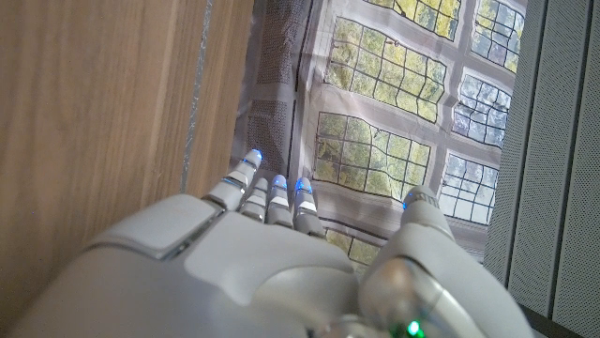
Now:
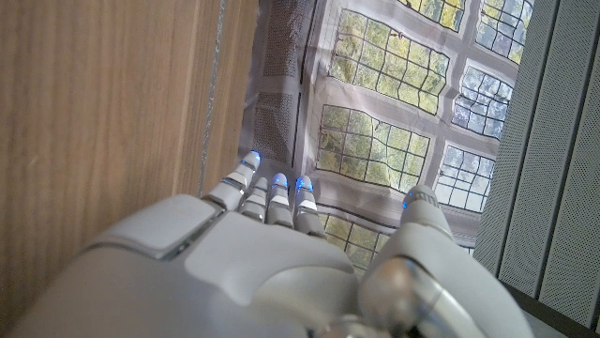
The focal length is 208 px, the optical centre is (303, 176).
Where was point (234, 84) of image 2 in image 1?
[225, 89]
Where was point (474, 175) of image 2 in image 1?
[478, 184]
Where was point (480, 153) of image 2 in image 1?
[483, 162]
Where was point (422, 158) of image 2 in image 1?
[423, 167]
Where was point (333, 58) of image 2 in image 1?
[328, 65]
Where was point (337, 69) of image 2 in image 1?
[332, 75]
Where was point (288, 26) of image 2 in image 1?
[282, 34]
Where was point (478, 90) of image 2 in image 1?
[477, 98]
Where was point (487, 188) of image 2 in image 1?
[493, 198]
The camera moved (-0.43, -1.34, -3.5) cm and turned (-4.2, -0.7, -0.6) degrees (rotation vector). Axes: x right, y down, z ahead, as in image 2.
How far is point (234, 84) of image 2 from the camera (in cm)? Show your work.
Match in image 1: (225, 89)
Lens distortion: small, but non-square pixels can throw off triangulation
Depth by eye ≈ 44.4 cm
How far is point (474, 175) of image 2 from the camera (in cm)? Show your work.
Match in image 1: (478, 184)
Lens distortion: small
Corrected for the turn = (478, 184) rotated by (4.2, 0.7, 0.6) degrees = (482, 171)
Parallax in x = 482 - 474 = 8 px, too small to triangulate
Depth by eye ≈ 66.2 cm
